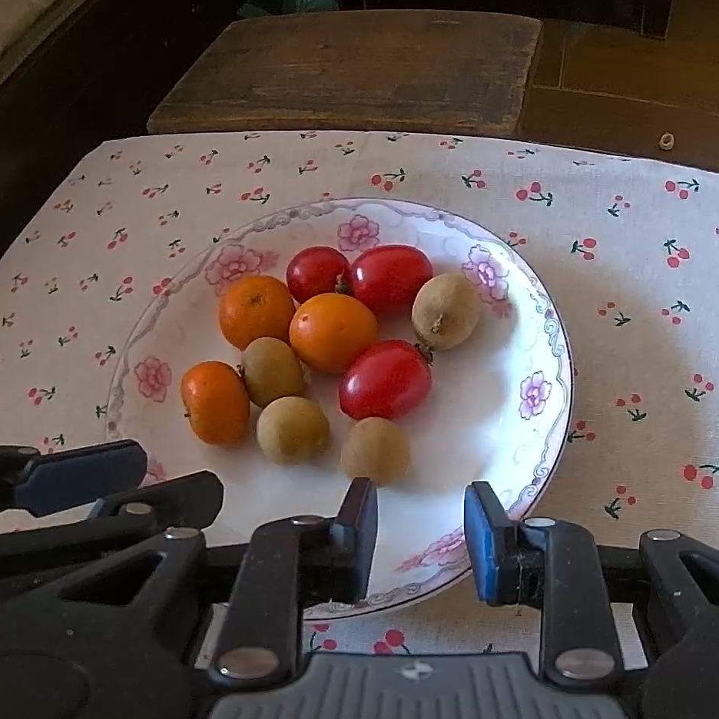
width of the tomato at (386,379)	1.5 inches
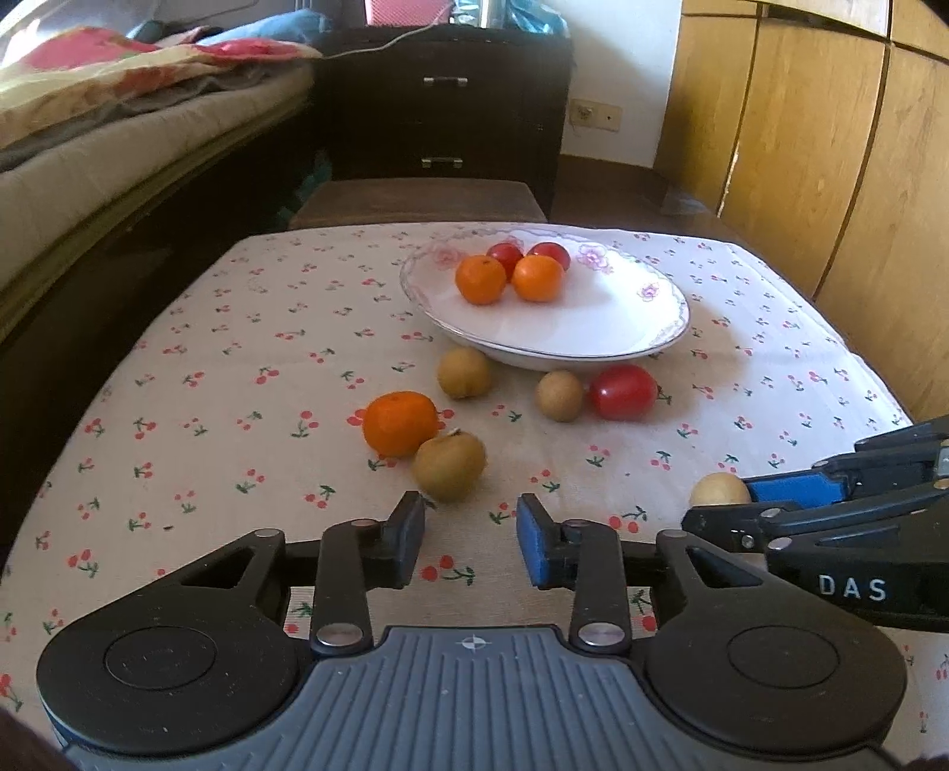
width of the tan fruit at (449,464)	1.0 inches
